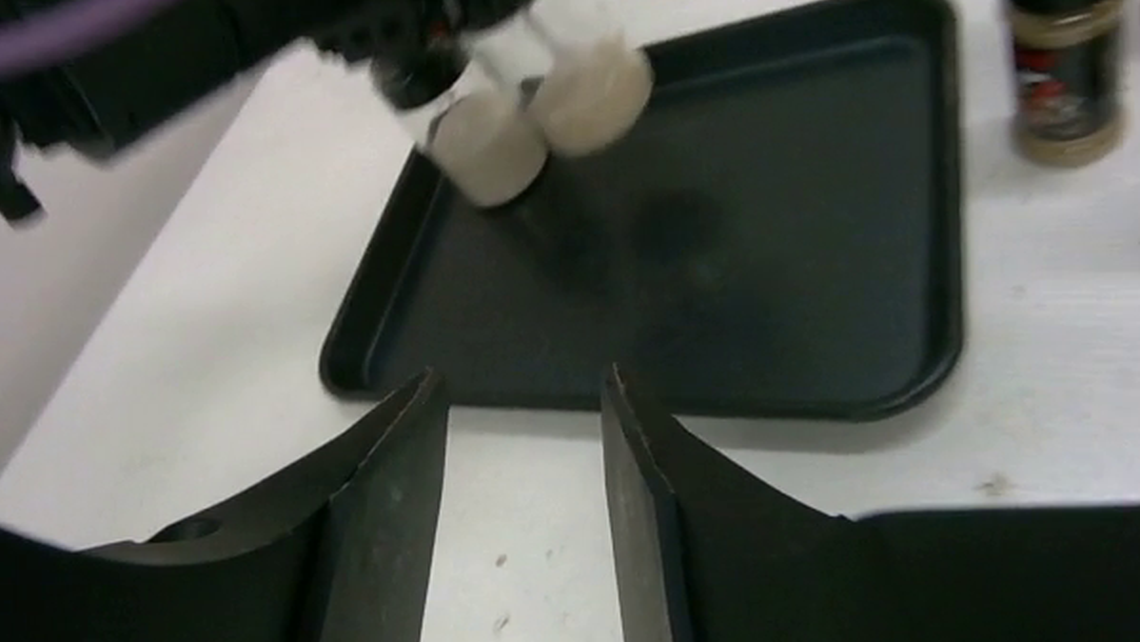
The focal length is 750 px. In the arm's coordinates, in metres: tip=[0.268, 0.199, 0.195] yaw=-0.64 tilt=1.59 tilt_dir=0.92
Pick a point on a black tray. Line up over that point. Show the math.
Black tray: at (754, 252)
Going straight down, the gripper lands at: (786, 624)
Error right in the image ≈ 0.023 m (measured in the arm's xy plane; from this camera angle, the point appears left of the landing spot)
Error up in the image ≈ 0.165 m
Image right, in the arm's axes = (cos(yaw), sin(yaw)) = (cos(-0.64), sin(-0.64)) = (0.802, -0.597)
Image up, in the arm's axes = (-sin(yaw), cos(yaw)) = (0.597, 0.802)
Move = error right × image right + error up × image up = 0.023 × (0.802, -0.597) + 0.165 × (0.597, 0.802) = (0.117, 0.119) m
Goal = tip + move = (0.268, 0.199) + (0.117, 0.119) = (0.385, 0.318) m
Length of the move = √(0.117² + 0.119²) = 0.167 m
Lined up before the move (within 0.02 m)? 0.167 ≥ 0.02, so no
